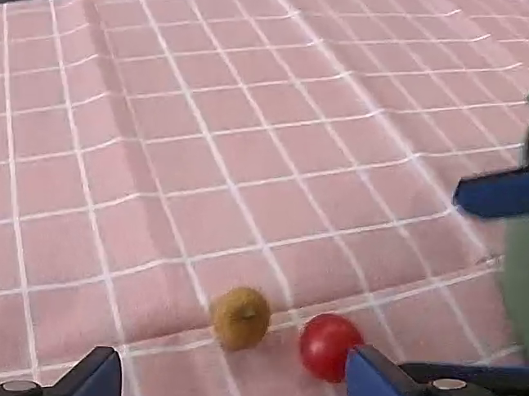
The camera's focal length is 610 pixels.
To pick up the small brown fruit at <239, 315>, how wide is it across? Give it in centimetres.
2.4
